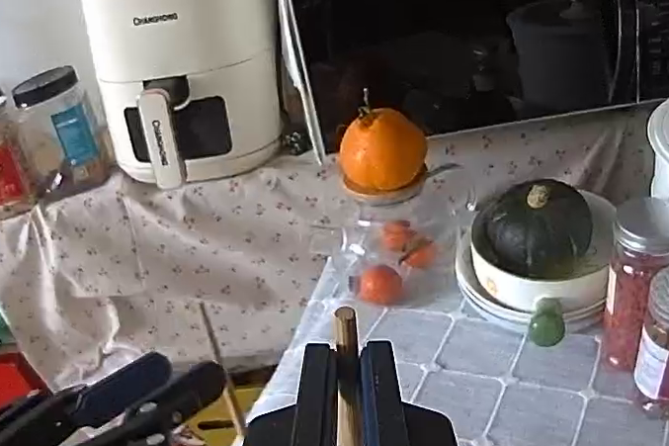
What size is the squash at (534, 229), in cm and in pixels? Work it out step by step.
Physical size: about 10.2 cm
Edges: (481, 229), (593, 229)
Size in the image = 593 - 481 = 112 px
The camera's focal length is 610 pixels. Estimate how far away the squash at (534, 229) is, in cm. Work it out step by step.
Depth = focal length * physical size / size in the image = 610 * 10.2 / 112 = 55.6 cm
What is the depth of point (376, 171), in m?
0.532
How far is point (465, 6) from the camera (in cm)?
58.4
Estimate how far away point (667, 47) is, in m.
0.599
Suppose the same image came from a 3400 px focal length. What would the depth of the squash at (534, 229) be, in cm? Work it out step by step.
Depth = focal length * physical size / size in the image = 3400 * 10.2 / 112 = 309.6 cm
